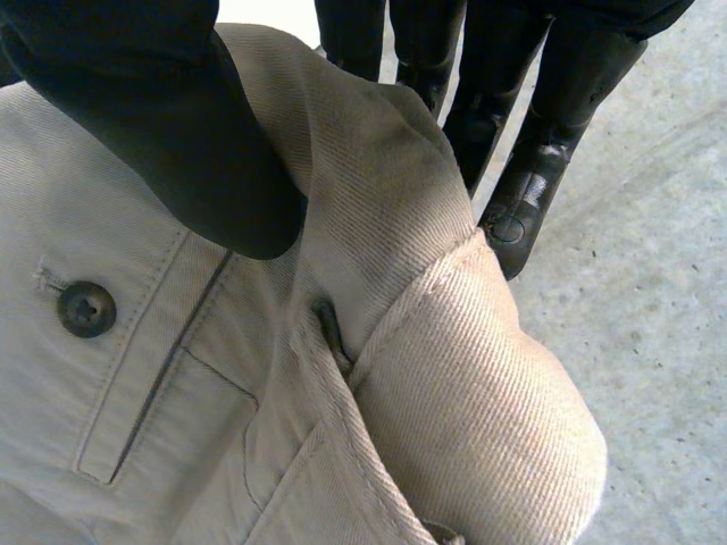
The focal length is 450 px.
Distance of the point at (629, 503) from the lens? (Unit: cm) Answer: 59.3 centimetres.
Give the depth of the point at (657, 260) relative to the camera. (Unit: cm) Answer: 62.4 centimetres.
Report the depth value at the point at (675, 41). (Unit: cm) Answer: 65.4 centimetres.
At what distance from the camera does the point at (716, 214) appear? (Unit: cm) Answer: 60.3 centimetres.
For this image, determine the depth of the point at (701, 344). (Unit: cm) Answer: 58.8 centimetres.
